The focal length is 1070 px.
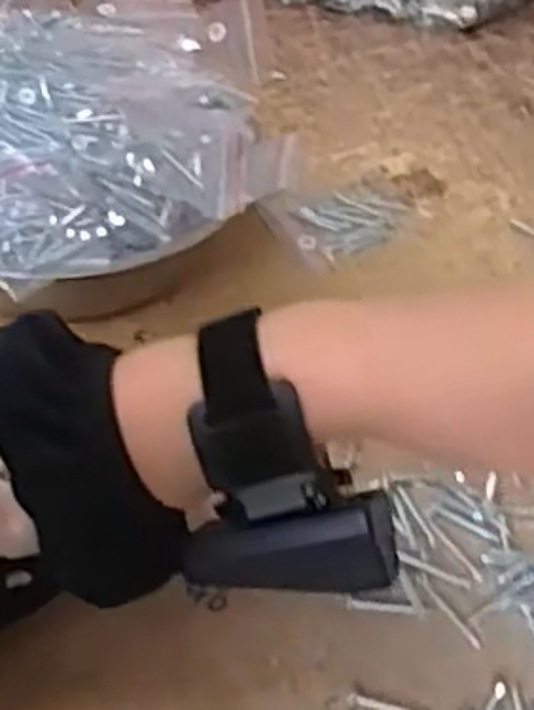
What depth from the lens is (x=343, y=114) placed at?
69.6 cm

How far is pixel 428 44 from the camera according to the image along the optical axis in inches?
30.37

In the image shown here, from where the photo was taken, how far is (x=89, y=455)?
0.343 metres

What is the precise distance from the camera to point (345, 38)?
779 mm

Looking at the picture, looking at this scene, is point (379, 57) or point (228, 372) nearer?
point (228, 372)

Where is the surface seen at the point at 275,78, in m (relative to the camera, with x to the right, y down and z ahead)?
(0.006, -0.190, 0.720)

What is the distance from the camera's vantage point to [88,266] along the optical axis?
476 millimetres

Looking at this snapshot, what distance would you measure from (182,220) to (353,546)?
20.4 cm

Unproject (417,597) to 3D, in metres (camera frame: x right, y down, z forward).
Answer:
(0.059, 0.094, 0.443)

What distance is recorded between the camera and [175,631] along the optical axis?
16.89 inches

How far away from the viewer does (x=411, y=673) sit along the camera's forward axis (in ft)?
1.386

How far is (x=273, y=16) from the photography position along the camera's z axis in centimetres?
81.0

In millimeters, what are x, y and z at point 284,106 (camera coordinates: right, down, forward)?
(12, -166, 704)

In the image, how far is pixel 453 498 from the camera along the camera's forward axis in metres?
0.469

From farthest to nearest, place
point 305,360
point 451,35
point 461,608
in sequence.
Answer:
point 451,35 → point 461,608 → point 305,360

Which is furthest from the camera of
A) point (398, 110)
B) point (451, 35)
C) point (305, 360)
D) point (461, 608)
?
point (451, 35)

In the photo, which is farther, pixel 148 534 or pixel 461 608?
pixel 461 608

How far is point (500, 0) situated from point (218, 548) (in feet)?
1.863

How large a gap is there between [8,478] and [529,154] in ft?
1.433

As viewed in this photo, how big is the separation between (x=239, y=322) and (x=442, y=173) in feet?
1.103

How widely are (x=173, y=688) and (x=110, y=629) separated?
0.034 m

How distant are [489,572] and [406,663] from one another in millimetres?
53
